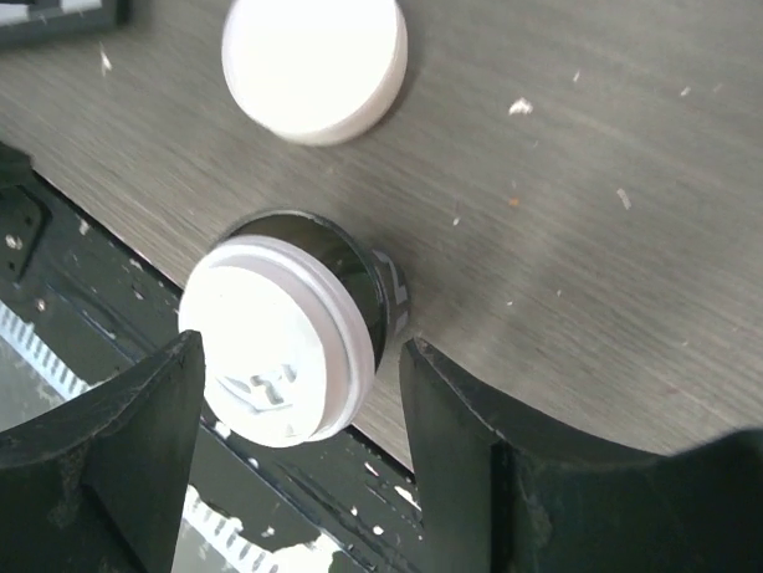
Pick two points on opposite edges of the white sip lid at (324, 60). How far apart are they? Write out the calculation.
Real span ≈ 9.3 cm
Endpoints: (223, 60), (405, 60)
Apparent span = 405 − 223 = 182 px
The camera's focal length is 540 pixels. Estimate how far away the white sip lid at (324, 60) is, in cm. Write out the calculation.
Distance = focal length × real span ÷ apparent span = 540 × 9.3 ÷ 182 = 27.6 cm
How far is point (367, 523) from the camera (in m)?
0.308
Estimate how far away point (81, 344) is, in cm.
39.7
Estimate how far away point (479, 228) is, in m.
0.275
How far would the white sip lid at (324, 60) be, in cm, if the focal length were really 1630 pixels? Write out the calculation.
Distance = focal length × real span ÷ apparent span = 1630 × 9.3 ÷ 182 = 83.3 cm
